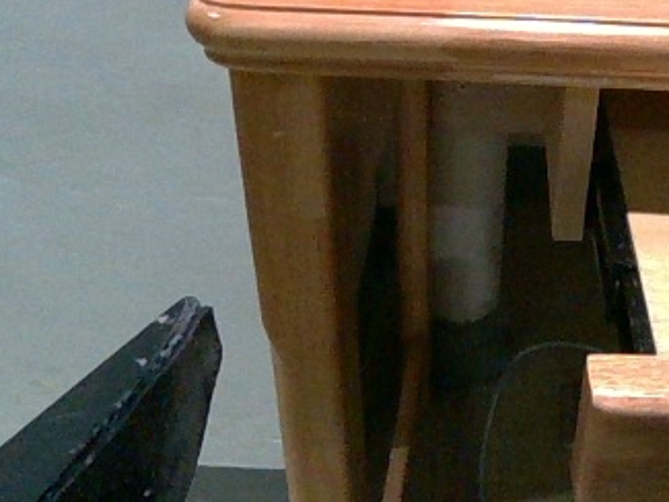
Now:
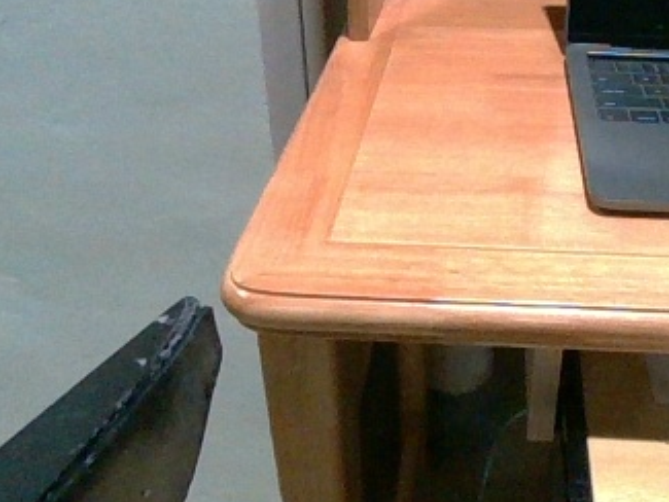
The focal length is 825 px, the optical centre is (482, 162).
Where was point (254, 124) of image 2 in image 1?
hidden
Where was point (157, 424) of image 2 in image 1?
on the gripper
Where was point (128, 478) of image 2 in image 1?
on the gripper
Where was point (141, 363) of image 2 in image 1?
on the gripper
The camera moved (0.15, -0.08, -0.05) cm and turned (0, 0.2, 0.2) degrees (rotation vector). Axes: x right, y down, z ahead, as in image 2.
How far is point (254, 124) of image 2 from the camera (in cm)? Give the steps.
In image 1: hidden, so can't triangulate
Depth by eye ≈ 64.6 cm
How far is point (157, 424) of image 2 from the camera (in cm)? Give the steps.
In image 1: it moves with the camera, so can't triangulate
Depth by eye ≈ 8.4 cm
